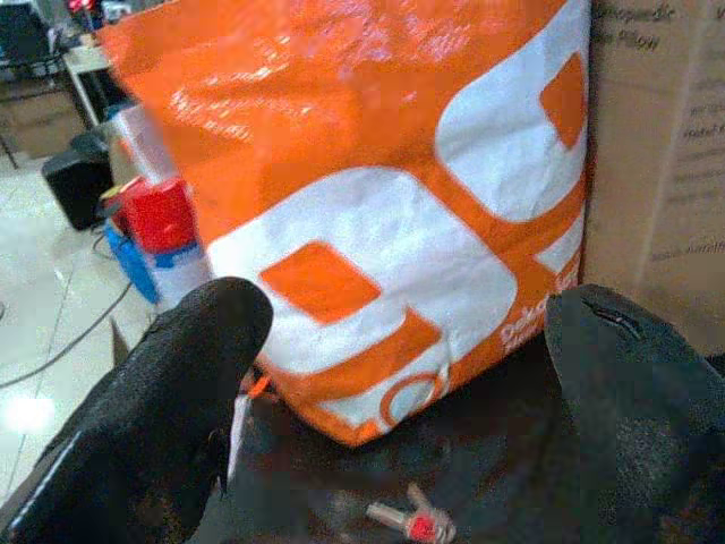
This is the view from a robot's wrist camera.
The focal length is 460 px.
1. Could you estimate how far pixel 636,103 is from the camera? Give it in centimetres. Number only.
29.5
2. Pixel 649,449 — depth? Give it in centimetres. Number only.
6.4
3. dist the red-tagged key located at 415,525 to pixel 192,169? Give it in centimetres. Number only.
27.6
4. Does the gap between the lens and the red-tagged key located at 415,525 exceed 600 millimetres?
No
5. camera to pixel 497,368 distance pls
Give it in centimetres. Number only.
41.5
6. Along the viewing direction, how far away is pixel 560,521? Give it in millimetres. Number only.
310
